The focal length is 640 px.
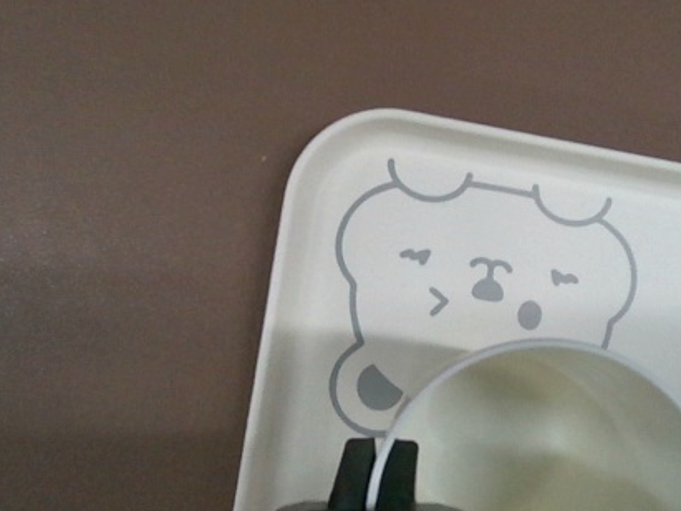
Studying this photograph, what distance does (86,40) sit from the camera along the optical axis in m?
0.219

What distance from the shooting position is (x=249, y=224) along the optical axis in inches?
8.47

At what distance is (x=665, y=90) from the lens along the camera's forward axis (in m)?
0.220

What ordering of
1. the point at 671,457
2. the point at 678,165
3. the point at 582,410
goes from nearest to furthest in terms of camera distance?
1. the point at 671,457
2. the point at 582,410
3. the point at 678,165

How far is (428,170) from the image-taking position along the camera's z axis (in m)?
0.213

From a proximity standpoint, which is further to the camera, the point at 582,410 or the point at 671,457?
the point at 582,410

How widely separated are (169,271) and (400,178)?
80 millimetres

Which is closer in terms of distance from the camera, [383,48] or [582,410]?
[582,410]

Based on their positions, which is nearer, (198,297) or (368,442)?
(368,442)

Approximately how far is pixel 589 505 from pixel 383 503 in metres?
0.082

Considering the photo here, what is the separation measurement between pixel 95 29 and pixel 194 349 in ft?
0.358

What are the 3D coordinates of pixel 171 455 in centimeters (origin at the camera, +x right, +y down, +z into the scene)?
(-5.3, 6.3, 20.9)

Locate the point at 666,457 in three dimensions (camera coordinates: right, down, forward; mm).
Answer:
(81, 50, 150)

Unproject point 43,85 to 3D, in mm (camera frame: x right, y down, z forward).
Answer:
(-94, -54, 218)

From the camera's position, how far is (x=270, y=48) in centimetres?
21.9

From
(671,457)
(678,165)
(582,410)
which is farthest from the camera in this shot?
(678,165)

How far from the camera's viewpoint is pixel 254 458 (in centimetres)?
20.2

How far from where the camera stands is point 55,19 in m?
0.219

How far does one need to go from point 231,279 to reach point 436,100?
0.300ft

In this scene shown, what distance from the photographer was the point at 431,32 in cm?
22.1

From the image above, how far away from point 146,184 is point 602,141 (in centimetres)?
15.6

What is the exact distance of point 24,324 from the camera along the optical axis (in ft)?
0.696

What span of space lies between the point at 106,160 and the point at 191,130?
0.028 meters
